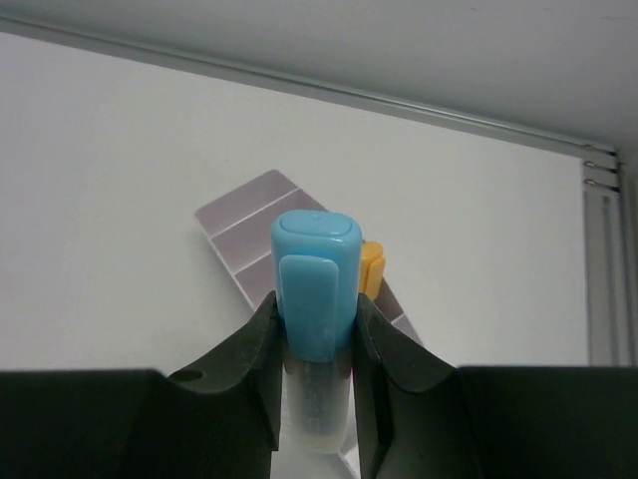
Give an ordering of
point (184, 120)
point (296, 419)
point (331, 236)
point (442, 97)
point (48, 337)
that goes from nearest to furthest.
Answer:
point (331, 236) → point (296, 419) → point (48, 337) → point (184, 120) → point (442, 97)

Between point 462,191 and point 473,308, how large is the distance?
0.474ft

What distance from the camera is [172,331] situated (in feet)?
1.266

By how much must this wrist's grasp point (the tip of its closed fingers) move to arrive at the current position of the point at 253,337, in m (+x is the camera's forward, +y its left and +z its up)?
(-0.050, 0.016, -0.001)

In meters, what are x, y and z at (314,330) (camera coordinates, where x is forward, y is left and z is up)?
(0.111, 0.003, -0.025)

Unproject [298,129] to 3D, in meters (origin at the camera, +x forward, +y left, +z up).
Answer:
(0.501, 0.032, 0.144)

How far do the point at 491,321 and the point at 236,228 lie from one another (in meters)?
0.271

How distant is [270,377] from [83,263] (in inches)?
15.89

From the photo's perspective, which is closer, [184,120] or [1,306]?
[1,306]

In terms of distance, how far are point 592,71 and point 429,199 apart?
24.7cm

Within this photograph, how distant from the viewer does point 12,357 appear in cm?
37.1

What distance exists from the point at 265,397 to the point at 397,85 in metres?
0.543

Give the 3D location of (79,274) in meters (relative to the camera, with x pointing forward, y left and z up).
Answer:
(0.408, 0.257, -0.034)

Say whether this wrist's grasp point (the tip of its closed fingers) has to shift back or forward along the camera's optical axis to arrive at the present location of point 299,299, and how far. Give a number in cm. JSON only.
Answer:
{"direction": "back", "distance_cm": 4.4}

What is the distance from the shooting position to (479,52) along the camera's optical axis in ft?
1.567

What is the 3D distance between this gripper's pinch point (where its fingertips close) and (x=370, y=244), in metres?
0.123

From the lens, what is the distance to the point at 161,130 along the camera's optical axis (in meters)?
0.495

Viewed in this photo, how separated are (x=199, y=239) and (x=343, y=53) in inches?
12.42

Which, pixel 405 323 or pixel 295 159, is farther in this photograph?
pixel 295 159

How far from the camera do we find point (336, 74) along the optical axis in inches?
21.99

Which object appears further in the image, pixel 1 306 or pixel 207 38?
pixel 207 38

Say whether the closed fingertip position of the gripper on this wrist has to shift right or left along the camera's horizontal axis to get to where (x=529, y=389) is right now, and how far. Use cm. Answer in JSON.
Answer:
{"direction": "right", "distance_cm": 2.0}

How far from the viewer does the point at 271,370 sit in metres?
0.095

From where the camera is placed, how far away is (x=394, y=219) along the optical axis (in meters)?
0.448

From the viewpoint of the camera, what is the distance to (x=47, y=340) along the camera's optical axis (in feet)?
1.240

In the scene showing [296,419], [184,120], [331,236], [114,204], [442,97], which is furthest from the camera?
[442,97]

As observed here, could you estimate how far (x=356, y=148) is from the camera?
491mm
